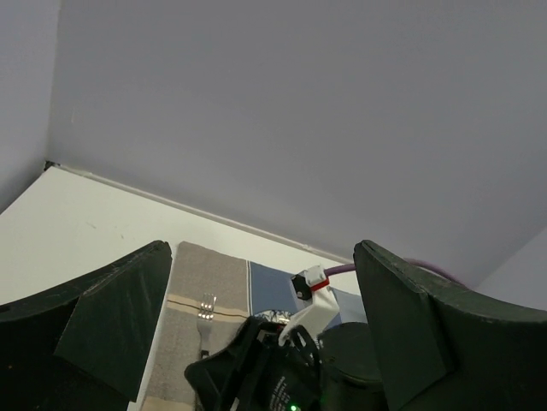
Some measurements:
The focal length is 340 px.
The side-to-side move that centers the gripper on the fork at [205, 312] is 0.110 metres to the left.
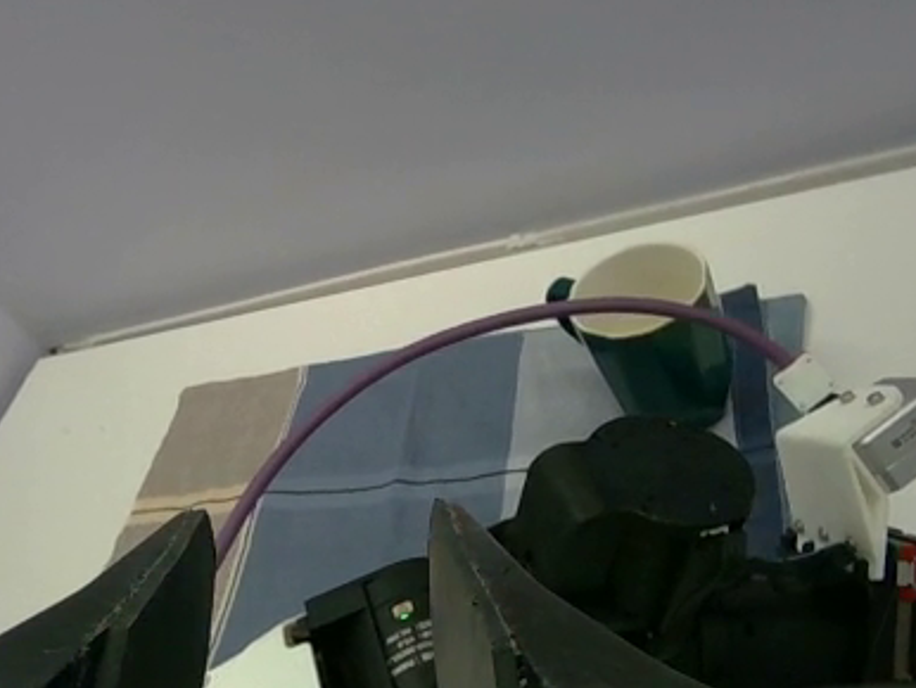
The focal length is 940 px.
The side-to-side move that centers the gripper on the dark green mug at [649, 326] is 0.173 metres to the right.
